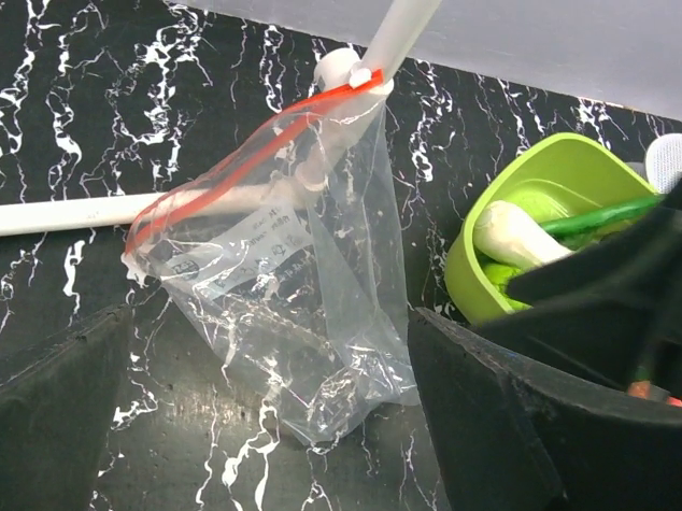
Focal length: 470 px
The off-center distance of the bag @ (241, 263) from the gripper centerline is 2.7 cm left.
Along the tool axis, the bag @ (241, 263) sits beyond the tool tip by 17.8 cm.
